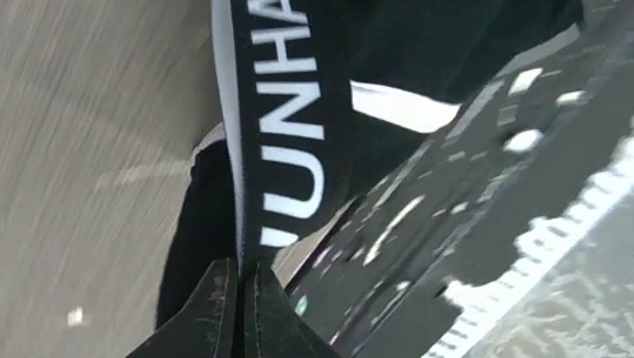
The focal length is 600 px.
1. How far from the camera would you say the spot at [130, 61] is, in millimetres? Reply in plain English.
Depth: 280 millimeters.
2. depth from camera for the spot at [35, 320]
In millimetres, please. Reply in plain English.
The camera is 344 millimeters from the spot at [35, 320].
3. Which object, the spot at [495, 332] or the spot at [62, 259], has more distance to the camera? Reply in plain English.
Probably the spot at [495, 332].
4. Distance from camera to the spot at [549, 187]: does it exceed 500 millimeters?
no
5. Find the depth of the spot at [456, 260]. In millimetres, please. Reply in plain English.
Roughly 360 millimeters from the viewpoint.
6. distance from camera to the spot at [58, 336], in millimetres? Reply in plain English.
Approximately 353 millimeters.
